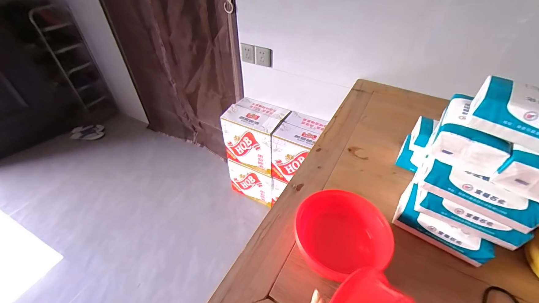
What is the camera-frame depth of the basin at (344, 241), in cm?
45.5
